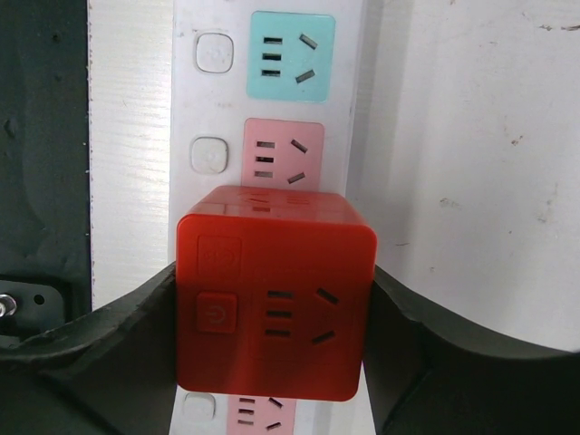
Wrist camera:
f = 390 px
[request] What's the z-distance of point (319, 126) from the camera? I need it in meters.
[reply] 0.165m
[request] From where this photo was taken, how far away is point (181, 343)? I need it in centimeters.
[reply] 11.7cm
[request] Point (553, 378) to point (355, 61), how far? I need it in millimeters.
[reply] 141mm
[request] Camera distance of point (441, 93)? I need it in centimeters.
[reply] 18.8cm
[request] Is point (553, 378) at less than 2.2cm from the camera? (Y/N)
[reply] N
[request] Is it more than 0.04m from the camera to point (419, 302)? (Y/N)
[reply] Y
